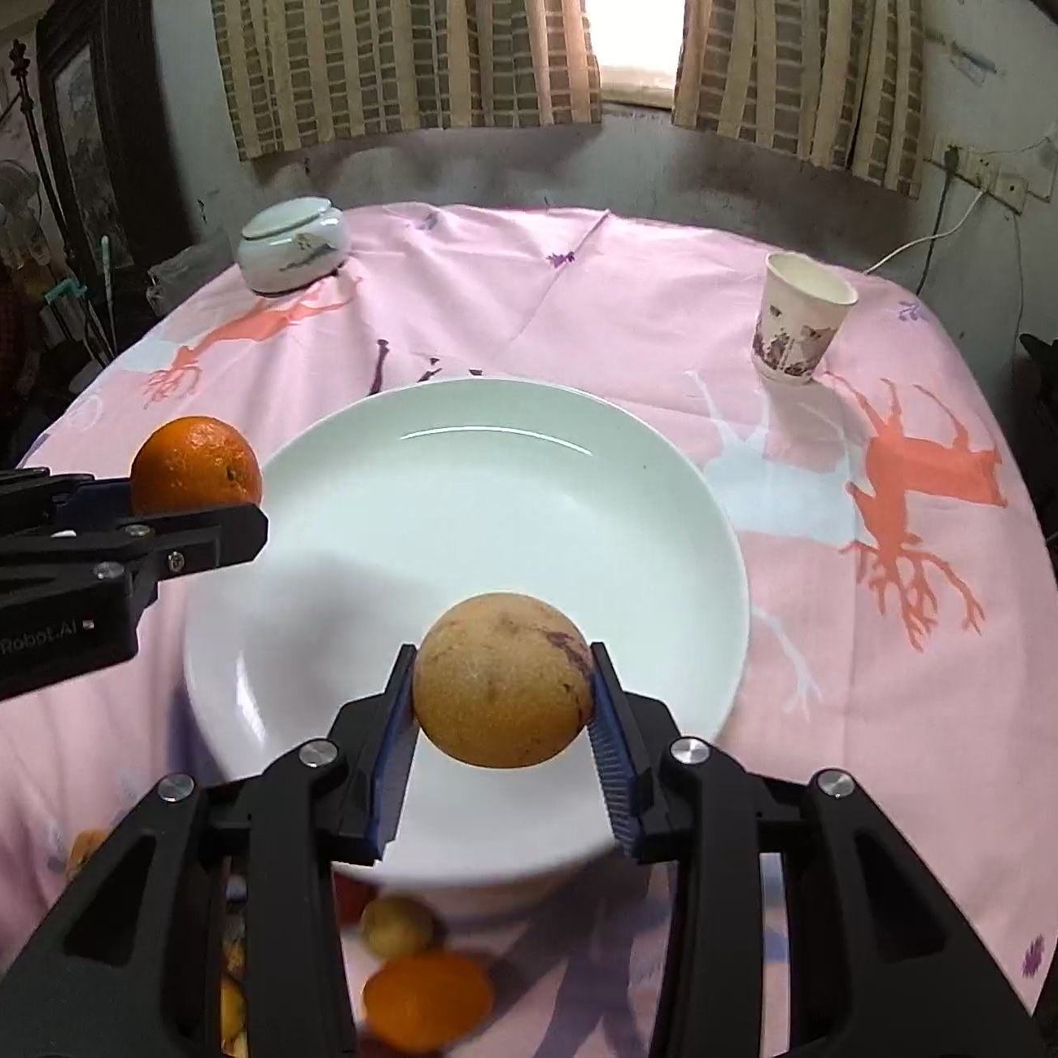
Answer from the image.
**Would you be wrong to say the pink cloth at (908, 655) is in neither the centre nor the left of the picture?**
No

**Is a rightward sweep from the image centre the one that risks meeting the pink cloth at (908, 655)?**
Yes

